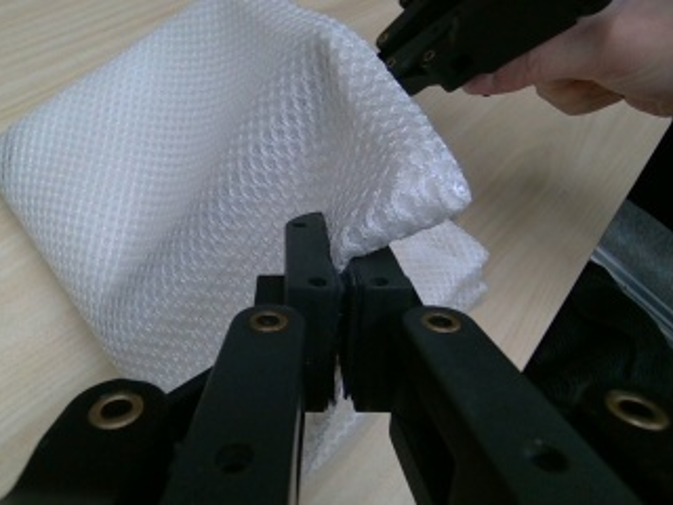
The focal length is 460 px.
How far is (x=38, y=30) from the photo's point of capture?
9.48 inches

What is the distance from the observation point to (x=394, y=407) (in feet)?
0.283

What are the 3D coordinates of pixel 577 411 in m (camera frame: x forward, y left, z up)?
(0.063, -0.032, -0.021)

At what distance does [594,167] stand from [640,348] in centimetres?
13.1

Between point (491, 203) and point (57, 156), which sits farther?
point (491, 203)

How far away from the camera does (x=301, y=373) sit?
0.215 feet

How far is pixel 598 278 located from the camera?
300 millimetres

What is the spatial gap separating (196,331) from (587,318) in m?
0.232

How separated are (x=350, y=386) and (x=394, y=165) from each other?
0.048m

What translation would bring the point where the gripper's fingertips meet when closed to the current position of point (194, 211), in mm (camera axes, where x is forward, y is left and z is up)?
(48, 52, 21)

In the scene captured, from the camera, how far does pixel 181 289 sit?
0.503 feet

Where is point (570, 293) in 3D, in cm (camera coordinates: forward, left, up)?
(29.3, -14.3, -2.5)

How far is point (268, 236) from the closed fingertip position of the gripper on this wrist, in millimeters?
38

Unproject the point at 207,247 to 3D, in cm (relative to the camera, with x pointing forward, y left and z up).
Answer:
(15.2, 4.4, 0.2)

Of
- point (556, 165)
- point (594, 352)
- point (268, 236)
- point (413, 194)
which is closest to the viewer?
point (413, 194)

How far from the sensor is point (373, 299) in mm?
86

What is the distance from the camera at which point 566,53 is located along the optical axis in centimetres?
19.3

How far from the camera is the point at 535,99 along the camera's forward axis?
357 mm

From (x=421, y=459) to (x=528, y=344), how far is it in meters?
0.186

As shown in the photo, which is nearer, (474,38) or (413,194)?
(413,194)

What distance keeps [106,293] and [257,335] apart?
12.4 cm

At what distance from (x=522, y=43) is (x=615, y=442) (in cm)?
16.6

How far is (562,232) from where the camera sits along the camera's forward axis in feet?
0.949

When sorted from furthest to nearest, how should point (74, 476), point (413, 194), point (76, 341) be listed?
point (76, 341)
point (413, 194)
point (74, 476)

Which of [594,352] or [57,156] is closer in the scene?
[57,156]

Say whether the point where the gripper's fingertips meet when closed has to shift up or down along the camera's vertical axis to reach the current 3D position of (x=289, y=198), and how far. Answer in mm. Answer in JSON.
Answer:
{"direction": "up", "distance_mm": 23}

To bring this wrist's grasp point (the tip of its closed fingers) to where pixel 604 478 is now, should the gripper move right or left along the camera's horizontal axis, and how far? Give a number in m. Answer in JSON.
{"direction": "right", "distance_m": 0.028}
